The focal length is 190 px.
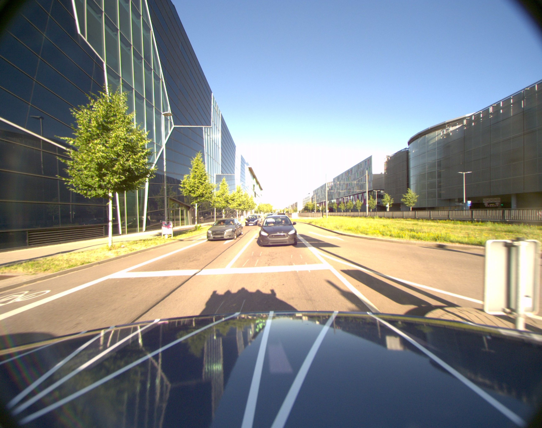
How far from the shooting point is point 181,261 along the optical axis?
24.4ft

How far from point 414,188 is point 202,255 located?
2848 inches

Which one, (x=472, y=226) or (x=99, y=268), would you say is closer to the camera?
(x=99, y=268)

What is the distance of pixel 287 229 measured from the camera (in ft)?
30.8

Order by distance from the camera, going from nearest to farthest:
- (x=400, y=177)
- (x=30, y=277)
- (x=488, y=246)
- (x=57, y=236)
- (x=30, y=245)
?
(x=30, y=277) → (x=488, y=246) → (x=30, y=245) → (x=57, y=236) → (x=400, y=177)

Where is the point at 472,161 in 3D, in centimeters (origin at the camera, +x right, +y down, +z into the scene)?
(4591, -1257, 4352)

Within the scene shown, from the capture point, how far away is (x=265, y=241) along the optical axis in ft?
27.5

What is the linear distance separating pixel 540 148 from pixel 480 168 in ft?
31.5

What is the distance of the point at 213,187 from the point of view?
18.8m

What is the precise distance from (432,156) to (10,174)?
75051 millimetres

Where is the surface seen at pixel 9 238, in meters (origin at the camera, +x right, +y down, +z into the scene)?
(-11.83, 1.01, 8.58)

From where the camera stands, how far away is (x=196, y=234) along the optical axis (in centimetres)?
1610

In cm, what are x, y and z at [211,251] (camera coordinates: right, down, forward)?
(-287, 168, 899)

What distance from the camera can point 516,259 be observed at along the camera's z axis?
6236mm

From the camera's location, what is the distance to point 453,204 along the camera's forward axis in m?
50.5

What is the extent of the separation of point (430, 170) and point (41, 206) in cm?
7420

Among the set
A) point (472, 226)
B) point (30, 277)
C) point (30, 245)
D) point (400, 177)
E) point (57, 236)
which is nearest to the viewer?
point (30, 277)

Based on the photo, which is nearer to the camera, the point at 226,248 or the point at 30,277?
the point at 30,277

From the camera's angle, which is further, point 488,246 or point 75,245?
point 75,245

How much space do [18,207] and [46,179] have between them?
1.89m

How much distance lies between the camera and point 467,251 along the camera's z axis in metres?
7.26

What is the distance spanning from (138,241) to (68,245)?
136 inches

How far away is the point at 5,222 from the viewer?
8.46 m
